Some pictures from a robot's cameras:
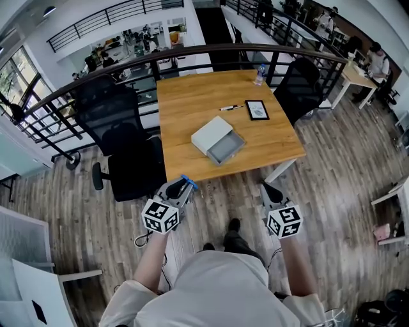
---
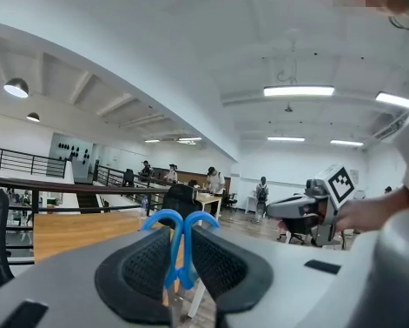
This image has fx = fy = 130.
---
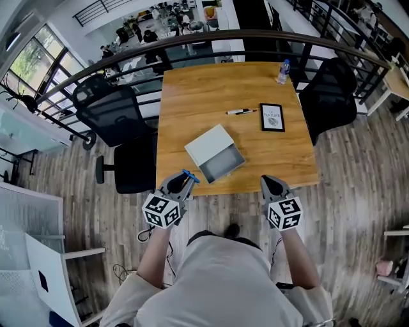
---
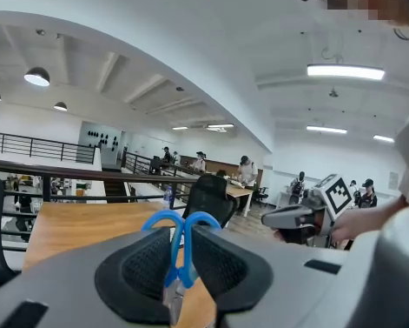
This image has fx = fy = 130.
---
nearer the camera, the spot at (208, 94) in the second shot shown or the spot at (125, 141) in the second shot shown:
the spot at (208, 94) in the second shot shown
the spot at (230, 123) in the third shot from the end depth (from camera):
4.64m
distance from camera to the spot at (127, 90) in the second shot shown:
1.30m
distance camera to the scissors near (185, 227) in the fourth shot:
0.10m
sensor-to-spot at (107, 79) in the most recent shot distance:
3.31m
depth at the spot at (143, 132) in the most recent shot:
5.71m
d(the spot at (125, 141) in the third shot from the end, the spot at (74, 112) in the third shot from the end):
2.74m
